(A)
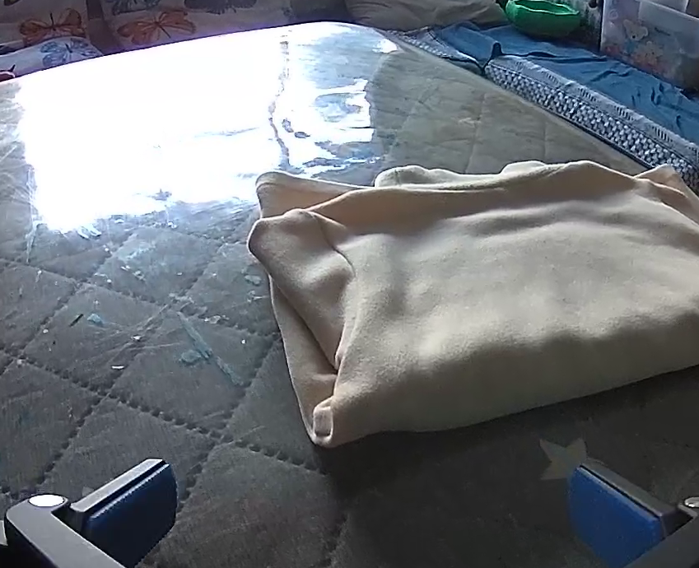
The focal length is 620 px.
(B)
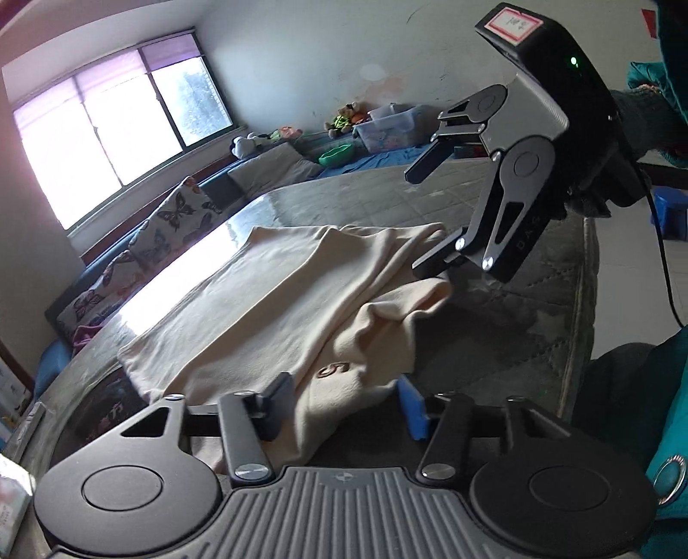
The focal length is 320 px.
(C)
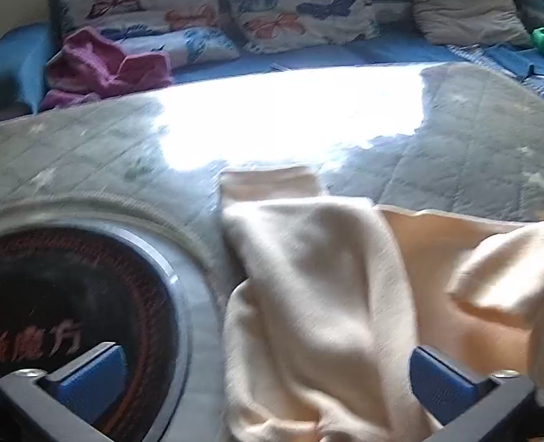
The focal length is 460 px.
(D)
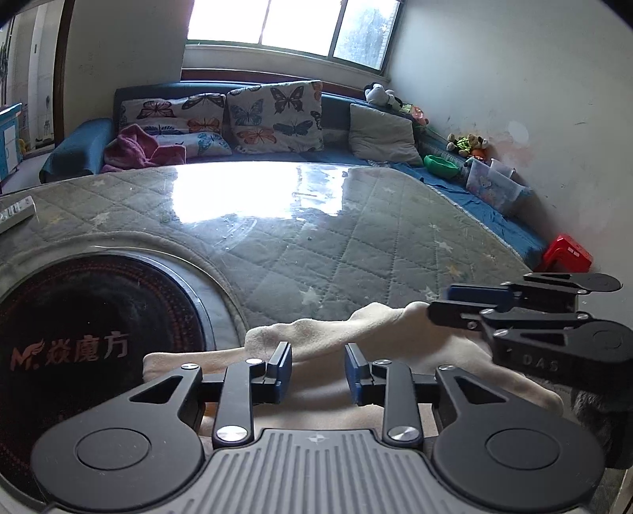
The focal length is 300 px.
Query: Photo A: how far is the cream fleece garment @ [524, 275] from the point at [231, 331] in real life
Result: roughly 131 millimetres
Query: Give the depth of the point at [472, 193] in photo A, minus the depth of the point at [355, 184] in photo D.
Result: -166 millimetres
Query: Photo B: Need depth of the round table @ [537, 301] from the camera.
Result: roughly 178 millimetres
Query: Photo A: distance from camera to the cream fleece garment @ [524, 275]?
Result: roughly 266 millimetres
